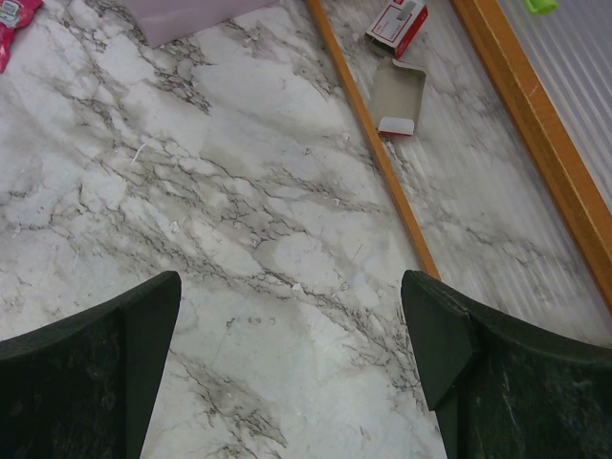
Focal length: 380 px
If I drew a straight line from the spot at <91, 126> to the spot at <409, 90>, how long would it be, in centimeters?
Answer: Estimated: 31.6 cm.
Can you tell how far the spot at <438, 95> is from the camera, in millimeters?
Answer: 410 mm from the camera.
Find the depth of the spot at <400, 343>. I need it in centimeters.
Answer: 34.0 cm or so.
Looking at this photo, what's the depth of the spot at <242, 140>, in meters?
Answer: Its depth is about 0.367 m.
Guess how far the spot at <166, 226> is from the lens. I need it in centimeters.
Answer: It's 33.7 cm away.
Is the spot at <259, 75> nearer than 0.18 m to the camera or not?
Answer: No
